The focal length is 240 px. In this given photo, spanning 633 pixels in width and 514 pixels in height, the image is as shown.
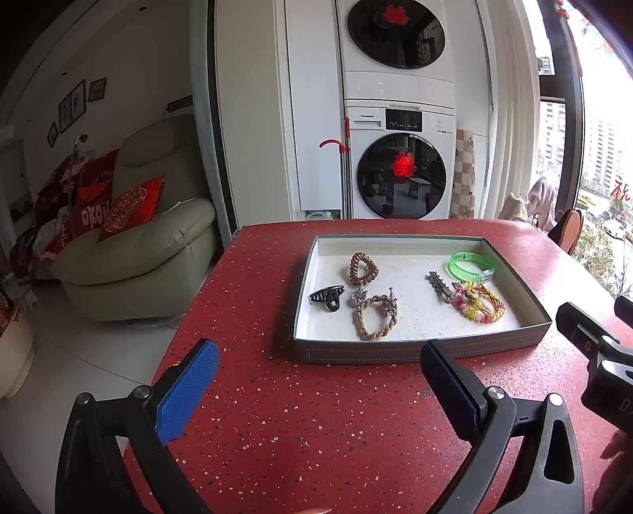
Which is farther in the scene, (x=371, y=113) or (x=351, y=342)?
(x=371, y=113)

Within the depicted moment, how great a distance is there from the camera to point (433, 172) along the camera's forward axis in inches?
44.48

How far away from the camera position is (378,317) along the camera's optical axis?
0.27 m

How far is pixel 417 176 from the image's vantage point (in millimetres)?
1153

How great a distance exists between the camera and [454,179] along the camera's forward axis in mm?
1191

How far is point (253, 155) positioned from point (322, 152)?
414 millimetres

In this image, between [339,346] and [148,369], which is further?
[148,369]

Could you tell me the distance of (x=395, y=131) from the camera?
1031 millimetres

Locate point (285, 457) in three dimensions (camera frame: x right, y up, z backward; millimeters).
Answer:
(-26, -144, -147)

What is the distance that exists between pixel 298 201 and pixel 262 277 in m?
0.97

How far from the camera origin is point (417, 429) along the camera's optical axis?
0.508 feet

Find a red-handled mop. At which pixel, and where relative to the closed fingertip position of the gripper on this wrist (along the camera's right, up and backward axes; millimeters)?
(343, 158), offset (105, 516, -837)

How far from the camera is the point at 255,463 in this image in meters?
0.14

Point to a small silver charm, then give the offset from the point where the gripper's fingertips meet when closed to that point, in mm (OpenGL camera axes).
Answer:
(360, 297), offset (49, 3, -157)

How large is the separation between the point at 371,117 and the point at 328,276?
1.03 m

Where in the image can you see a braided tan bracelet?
(374,319)

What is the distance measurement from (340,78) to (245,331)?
121.9 cm

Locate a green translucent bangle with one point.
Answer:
(470, 265)

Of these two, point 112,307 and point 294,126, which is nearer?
point 112,307

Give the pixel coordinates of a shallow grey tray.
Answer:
[416,350]

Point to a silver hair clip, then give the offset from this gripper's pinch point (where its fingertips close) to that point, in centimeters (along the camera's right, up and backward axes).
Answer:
(439, 286), offset (15.8, 1.3, -16.1)

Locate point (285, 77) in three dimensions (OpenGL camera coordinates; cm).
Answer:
(-15.4, 88.3, -85.4)

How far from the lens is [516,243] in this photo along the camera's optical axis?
395mm
